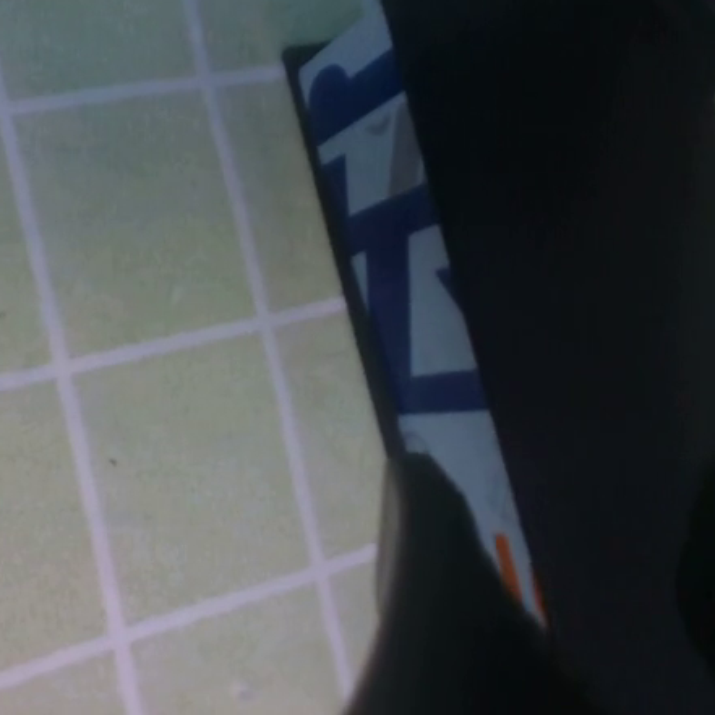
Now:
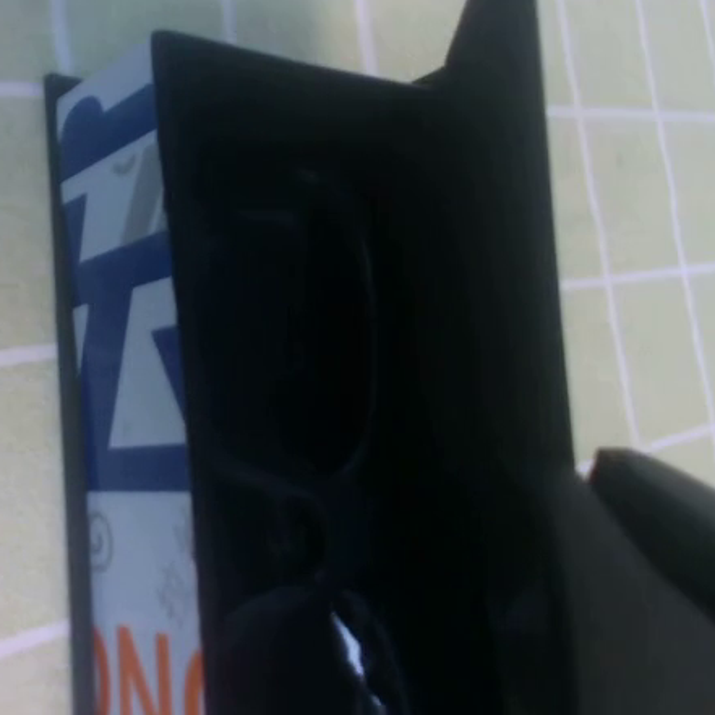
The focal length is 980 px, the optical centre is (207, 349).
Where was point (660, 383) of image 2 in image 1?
out of view
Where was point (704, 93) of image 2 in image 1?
out of view
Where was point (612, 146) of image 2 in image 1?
out of view
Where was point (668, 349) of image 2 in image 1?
out of view
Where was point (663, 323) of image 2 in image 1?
out of view
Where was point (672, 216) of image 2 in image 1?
out of view
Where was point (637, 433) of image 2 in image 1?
out of view
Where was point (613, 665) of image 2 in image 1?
on the gripper
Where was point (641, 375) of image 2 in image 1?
out of view
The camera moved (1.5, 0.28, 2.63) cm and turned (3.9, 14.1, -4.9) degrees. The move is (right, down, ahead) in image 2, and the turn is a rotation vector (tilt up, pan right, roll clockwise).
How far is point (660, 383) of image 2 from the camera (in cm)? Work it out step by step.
Same point in image 1: out of view, so can't triangulate
Depth by eye ≈ 29.2 cm
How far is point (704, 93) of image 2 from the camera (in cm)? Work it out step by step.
Same point in image 1: out of view, so can't triangulate
Depth by eye ≈ 32.6 cm
